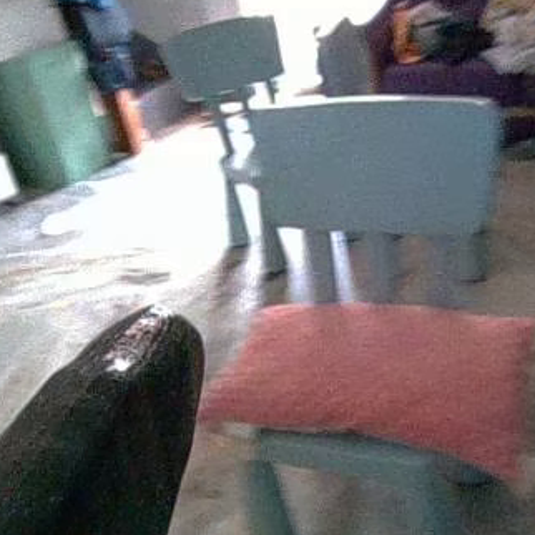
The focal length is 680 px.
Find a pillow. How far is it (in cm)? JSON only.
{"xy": [421, 376], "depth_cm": 81.4}
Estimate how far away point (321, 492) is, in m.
1.116
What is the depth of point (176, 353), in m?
0.093
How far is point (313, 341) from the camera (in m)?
0.894
